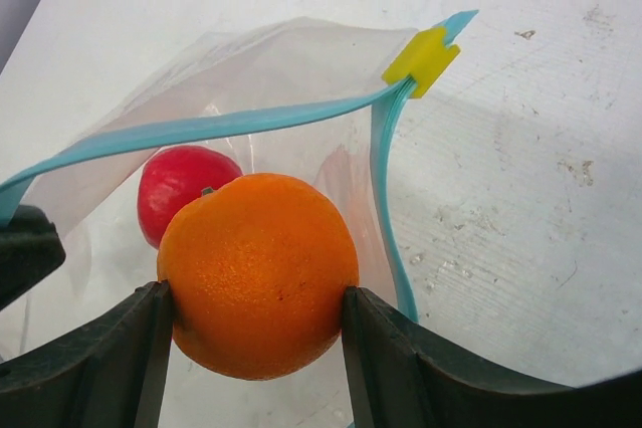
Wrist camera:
Does the red apple seen at (185, 170) lie left or right of the jaws?
=> left
How far forward until the jaws are level with the red apple seen at (185, 170)?
=> 12.4 centimeters
